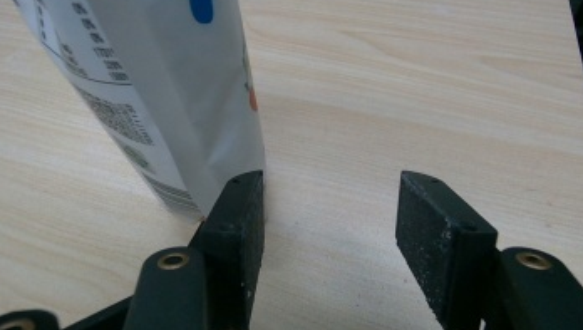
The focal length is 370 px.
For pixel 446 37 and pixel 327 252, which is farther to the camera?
pixel 446 37

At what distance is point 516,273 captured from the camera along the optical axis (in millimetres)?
62

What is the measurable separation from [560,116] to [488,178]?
0.206ft

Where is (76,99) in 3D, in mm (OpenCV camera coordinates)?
(-124, -38, 213)

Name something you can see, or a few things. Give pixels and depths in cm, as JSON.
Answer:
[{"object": "white pouch", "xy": [154, 76], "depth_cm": 7.8}]

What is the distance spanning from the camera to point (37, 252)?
0.155 meters

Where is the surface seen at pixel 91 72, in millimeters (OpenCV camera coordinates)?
(-43, -20, 79)

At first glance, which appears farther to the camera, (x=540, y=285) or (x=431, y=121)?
(x=431, y=121)

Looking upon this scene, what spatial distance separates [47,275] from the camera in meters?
0.148

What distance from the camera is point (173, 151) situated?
96 mm

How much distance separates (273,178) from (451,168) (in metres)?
0.084

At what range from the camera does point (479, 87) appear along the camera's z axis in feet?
0.666

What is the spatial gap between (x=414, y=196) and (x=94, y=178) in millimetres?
154

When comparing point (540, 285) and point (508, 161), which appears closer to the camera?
point (540, 285)

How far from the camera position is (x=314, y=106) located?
201 millimetres

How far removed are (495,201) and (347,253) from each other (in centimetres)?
7.1

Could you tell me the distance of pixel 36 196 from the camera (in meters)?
0.173

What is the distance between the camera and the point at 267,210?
0.162m
